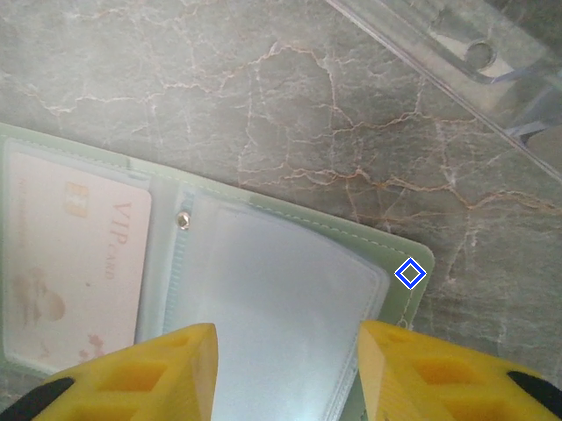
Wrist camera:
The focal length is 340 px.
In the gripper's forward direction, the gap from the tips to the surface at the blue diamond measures 0.018 m.
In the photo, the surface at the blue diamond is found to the right of the gripper.
